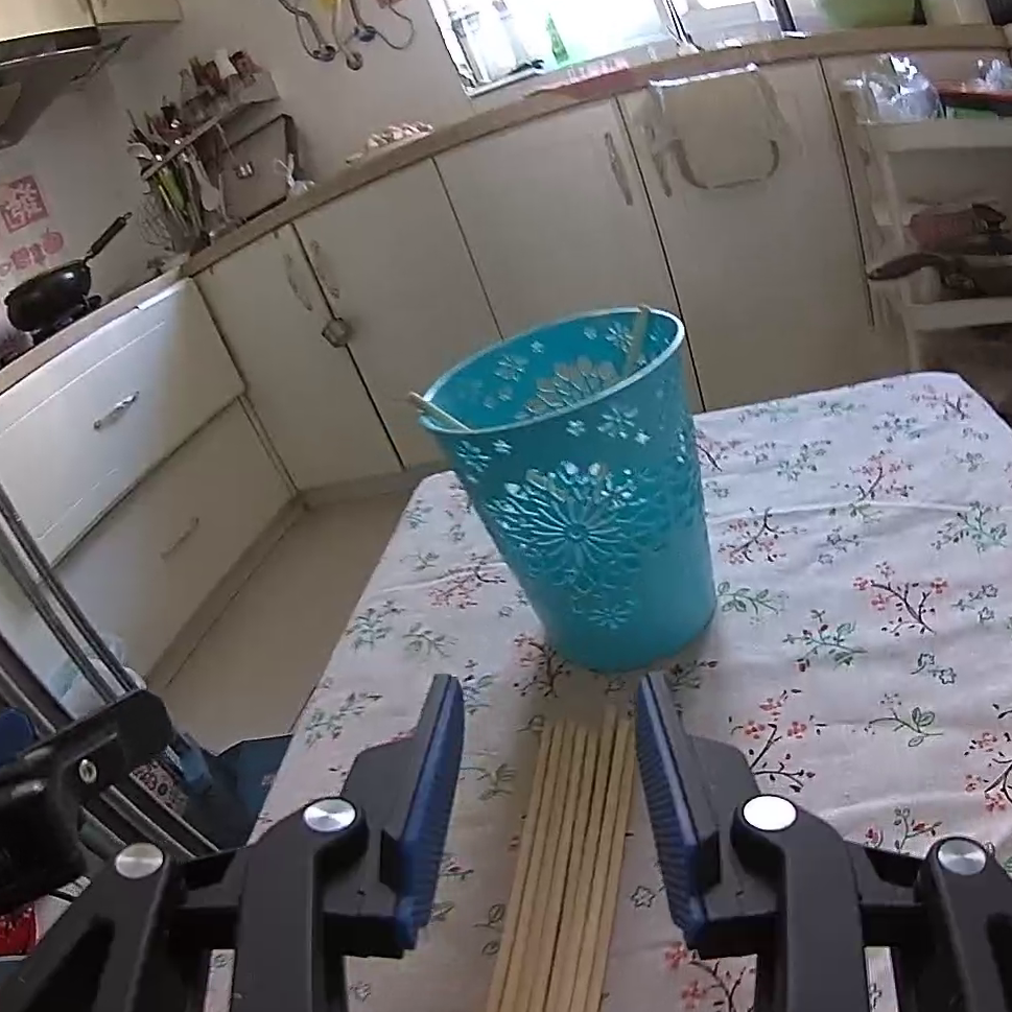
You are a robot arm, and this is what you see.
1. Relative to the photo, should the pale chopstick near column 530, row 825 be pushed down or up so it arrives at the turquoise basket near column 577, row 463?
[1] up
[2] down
1
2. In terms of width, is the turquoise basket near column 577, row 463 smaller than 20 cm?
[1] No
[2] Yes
2
